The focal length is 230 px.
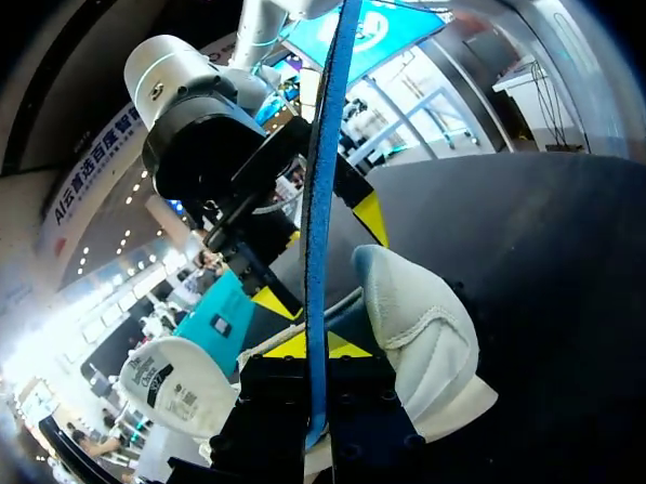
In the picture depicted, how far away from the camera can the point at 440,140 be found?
9.578ft

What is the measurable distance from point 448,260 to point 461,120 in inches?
103.89

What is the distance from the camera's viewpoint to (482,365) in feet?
0.38

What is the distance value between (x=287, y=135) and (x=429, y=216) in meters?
0.27

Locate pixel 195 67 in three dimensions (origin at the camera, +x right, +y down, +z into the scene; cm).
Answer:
(-11.4, -15.8, 13.7)

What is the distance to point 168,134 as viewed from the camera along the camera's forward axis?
90mm

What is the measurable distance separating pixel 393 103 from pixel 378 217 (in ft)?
4.96

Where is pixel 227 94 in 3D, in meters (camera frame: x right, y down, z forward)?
(-0.090, -0.142, 0.173)

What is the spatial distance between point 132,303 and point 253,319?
19.397 feet

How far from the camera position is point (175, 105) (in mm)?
94

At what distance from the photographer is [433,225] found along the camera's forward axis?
1.000 ft

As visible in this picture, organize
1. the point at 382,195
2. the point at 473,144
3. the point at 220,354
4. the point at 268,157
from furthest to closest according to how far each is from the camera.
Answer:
the point at 473,144 > the point at 382,195 > the point at 220,354 > the point at 268,157

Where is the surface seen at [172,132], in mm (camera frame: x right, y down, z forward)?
(-78, -57, 90)

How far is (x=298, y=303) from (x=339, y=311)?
44 mm

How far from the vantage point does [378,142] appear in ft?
6.54

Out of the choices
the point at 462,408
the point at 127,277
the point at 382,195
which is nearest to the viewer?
the point at 462,408

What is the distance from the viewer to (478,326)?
5.59 inches

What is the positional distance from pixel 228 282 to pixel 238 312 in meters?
0.12

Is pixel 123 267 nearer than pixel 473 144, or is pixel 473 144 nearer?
pixel 473 144

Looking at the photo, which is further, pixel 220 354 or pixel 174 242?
pixel 174 242

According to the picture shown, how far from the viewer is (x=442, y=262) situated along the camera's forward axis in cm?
23.5

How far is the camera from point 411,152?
3.55 metres

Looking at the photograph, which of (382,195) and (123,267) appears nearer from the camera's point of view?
(382,195)
